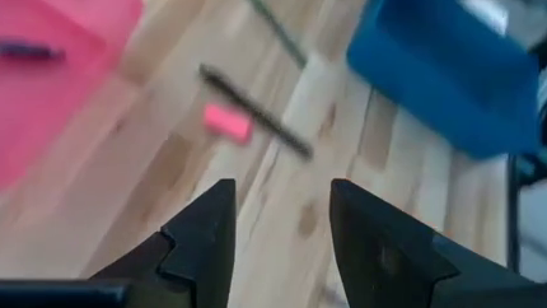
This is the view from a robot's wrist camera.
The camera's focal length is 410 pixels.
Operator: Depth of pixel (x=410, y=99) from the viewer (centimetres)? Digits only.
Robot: 51.5
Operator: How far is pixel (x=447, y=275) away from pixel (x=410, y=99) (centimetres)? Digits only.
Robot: 48.2
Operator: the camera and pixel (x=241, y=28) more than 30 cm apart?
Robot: yes
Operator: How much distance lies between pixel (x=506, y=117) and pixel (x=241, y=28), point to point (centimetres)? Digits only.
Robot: 38.2
